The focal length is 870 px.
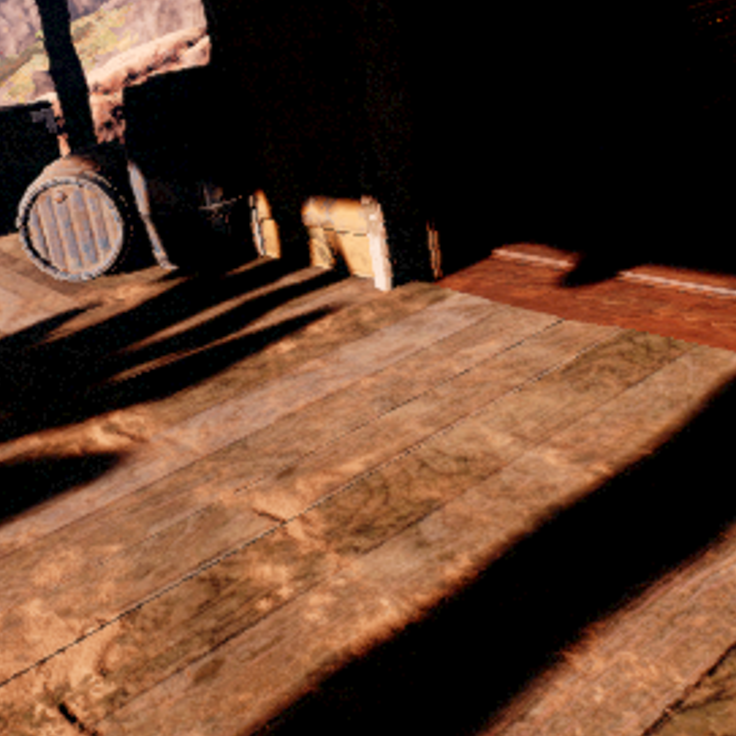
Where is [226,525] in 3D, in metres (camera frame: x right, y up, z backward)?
(-0.38, -0.40, -2.34)

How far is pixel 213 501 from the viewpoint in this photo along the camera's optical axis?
97.5 inches

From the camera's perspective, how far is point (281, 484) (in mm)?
2502

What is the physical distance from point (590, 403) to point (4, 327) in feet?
9.35

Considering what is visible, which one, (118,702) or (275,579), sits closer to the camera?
(118,702)

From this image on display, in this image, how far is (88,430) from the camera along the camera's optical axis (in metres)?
2.93

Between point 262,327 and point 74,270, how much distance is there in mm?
1627

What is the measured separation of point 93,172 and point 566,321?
2644 millimetres

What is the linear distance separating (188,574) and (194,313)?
1.94m

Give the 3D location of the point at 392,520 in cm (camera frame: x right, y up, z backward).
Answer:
(5, -36, -227)

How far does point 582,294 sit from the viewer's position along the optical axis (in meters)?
3.52

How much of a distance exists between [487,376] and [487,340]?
11.3 inches

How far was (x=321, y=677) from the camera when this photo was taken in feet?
5.99

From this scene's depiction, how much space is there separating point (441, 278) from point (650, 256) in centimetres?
85

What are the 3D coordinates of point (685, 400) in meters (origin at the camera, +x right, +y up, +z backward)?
(0.87, -0.07, -2.63)

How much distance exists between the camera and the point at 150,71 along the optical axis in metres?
11.6

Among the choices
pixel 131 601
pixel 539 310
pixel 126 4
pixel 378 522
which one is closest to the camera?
pixel 131 601

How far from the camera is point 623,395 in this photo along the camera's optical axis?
270cm

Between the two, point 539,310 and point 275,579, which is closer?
point 275,579

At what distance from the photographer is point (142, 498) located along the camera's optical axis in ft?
8.31

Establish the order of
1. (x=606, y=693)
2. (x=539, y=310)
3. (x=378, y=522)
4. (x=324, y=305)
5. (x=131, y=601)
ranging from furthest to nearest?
(x=324, y=305), (x=539, y=310), (x=378, y=522), (x=131, y=601), (x=606, y=693)

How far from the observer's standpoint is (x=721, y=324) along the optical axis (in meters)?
3.11
